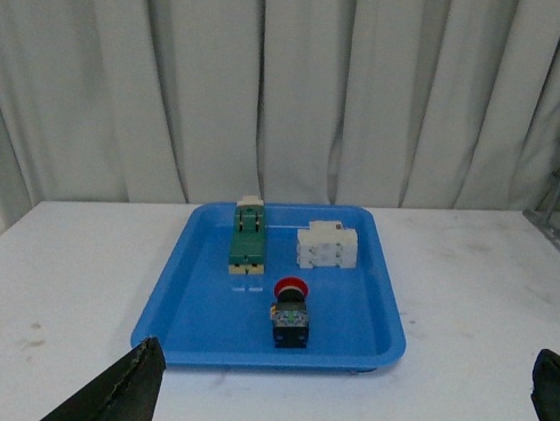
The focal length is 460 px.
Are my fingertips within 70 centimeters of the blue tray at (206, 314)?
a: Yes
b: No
a

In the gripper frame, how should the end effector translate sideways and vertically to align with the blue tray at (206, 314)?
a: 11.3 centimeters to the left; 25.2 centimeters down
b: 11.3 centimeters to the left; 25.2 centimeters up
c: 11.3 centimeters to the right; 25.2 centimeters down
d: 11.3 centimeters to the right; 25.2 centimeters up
a

